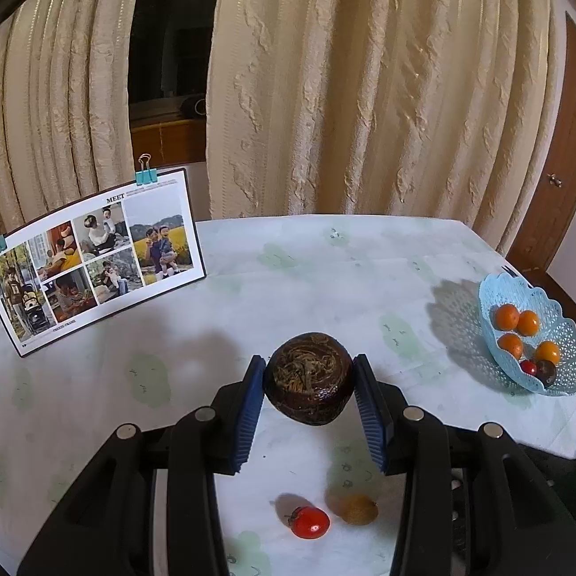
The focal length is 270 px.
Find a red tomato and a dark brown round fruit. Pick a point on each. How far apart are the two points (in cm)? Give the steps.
Red tomato: pixel (310, 523), depth ≈ 13.4 cm
Dark brown round fruit: pixel (310, 390), depth ≈ 10.2 cm
Offset in the image plane ≈ 11.6 cm
Depth offset = 13.4 - 10.2 = 3.2 cm
Distance = sqrt(offset in the image plane^2 + depth offset^2) = sqrt(11.6^2 + 3.2^2) = 12.0 cm
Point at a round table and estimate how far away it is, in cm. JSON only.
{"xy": [312, 266], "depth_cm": 37.8}
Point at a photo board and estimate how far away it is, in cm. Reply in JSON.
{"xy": [91, 262], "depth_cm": 23.3}
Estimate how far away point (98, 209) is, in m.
0.222
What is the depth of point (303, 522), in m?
0.135
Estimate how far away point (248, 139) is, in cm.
53.5
